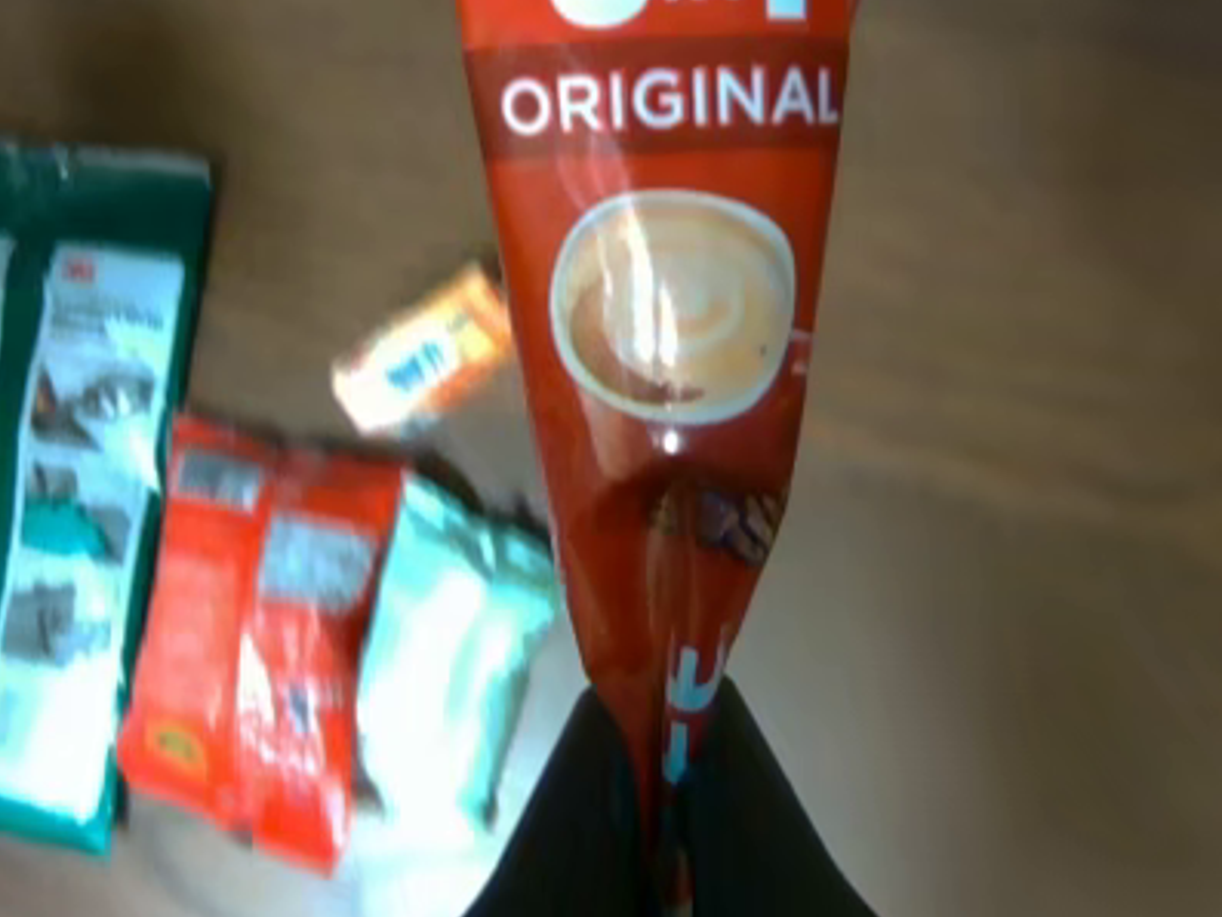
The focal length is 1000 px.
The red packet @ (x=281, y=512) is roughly 0.090 m across.
